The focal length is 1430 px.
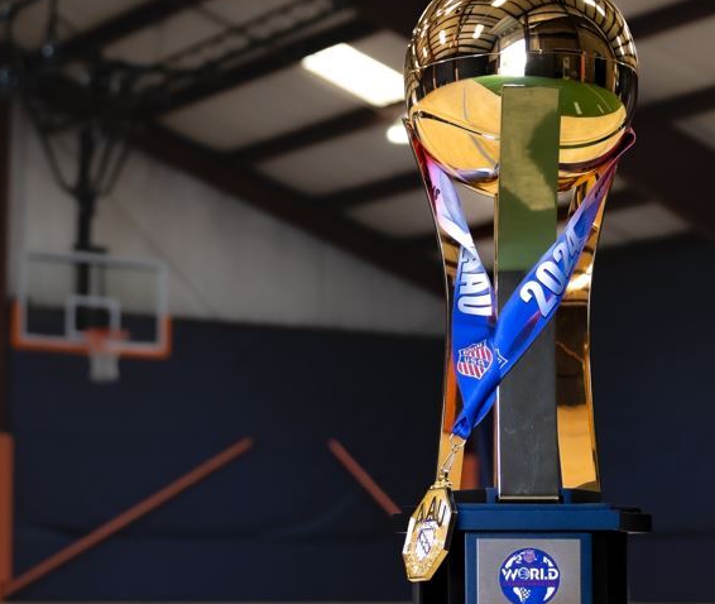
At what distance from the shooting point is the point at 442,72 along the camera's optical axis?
2.91 metres

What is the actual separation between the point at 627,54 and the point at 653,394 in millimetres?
14285

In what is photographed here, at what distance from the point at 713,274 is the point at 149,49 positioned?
687 cm

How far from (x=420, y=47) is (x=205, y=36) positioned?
12.5 metres

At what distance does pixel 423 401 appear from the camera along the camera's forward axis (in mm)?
19234

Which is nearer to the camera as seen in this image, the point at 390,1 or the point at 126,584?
the point at 390,1

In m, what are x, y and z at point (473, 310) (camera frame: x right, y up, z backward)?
(0.23, -0.02, -2.86)

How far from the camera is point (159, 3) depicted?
1482cm

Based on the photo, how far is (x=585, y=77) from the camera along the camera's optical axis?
9.46ft

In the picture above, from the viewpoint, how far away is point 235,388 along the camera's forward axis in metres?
18.0

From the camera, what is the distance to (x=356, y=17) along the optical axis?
13823 mm

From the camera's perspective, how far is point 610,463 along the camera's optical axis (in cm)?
1715

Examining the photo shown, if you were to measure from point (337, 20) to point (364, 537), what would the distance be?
712 cm

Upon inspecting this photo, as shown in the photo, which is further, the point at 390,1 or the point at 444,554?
the point at 390,1

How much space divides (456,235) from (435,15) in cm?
46

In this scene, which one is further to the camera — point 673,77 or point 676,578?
point 676,578

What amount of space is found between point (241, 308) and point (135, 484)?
8.84 feet

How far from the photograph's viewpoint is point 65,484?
656 inches

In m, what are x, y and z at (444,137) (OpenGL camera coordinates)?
(0.18, 0.34, -2.97)

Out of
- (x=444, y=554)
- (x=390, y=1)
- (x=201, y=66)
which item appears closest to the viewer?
(x=444, y=554)

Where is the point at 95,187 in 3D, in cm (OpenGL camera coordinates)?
(-295, 129, -1615)

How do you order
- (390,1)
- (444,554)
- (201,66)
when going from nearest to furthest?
(444,554), (390,1), (201,66)

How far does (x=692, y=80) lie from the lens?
13.4 metres
